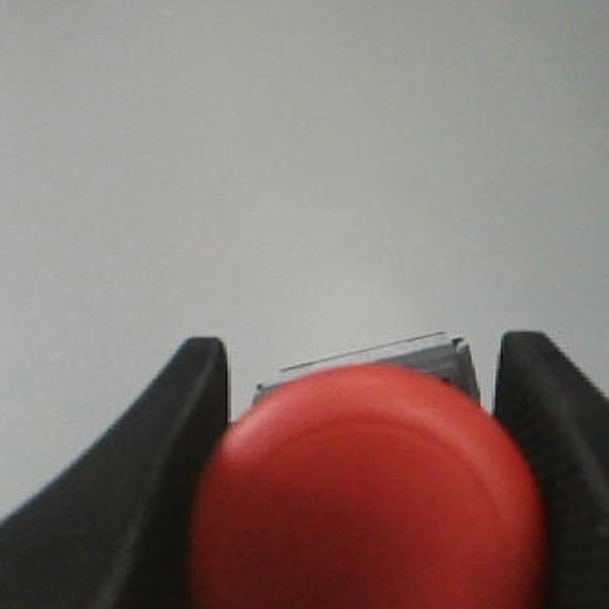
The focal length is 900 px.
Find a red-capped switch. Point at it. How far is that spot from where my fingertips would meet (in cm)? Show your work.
Where the fingertips would meet: pixel (368, 397), depth ≈ 12.0 cm
Red-capped switch: pixel (371, 514), depth ≈ 9.7 cm
Forward = object depth - fingertip depth = 9.7 - 12.0 = -2.3 cm
Right of the fingertips ≈ 0.0 cm
Down from the fingertips ≈ 0.7 cm
Total distance = √(forward² + right² + down²) = √((-2.3)² + 0.0² + 0.7²) = 2.4 cm
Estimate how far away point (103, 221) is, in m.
1.372
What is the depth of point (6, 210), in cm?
138.8
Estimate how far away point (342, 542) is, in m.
0.095
